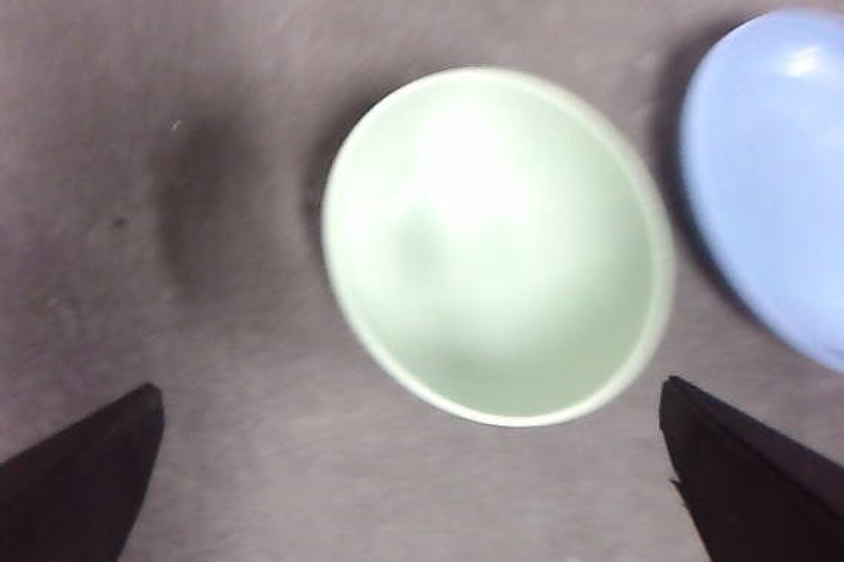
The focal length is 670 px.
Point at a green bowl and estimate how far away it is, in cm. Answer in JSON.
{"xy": [496, 246], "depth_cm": 31.0}
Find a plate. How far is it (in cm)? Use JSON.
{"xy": [788, 186], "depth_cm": 35.9}
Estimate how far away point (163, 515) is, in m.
0.243
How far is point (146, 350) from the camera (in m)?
0.256
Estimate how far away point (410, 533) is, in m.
0.265
